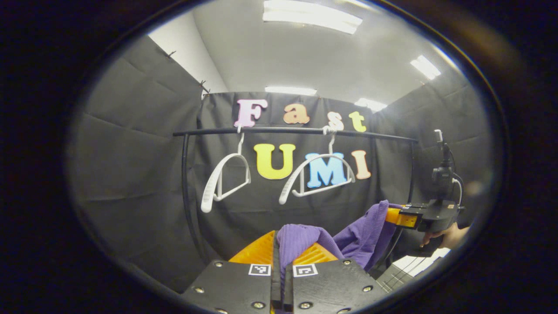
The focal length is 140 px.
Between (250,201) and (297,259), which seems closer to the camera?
(297,259)

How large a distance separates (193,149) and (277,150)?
696mm

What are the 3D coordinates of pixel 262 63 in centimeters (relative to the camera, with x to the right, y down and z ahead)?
(-33.5, -215.9, 214.4)

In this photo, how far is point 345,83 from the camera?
2.339m

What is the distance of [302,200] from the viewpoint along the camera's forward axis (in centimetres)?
94.4

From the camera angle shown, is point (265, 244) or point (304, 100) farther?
point (304, 100)

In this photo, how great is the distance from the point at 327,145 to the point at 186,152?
38.56 inches

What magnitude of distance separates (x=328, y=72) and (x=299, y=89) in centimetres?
87.2

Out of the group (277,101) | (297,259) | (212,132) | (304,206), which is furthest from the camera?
(277,101)

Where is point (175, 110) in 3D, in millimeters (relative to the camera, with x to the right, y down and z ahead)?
(-815, -429, 810)

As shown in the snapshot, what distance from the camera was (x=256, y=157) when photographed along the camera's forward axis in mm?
1027

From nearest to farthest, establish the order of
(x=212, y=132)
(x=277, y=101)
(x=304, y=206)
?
(x=212, y=132)
(x=304, y=206)
(x=277, y=101)

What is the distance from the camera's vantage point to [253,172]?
996 millimetres

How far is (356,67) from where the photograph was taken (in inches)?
69.61

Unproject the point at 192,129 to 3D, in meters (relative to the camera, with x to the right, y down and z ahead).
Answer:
(-0.768, -0.292, 1.027)

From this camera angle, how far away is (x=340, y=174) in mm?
1016

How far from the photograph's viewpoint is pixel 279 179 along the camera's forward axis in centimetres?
99.7

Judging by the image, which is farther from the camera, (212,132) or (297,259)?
(212,132)

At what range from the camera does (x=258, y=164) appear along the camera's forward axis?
101.9cm

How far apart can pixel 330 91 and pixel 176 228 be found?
3645mm

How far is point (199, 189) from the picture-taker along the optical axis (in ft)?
3.089

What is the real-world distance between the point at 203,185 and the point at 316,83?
298.6 cm

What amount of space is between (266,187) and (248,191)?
13.0 centimetres
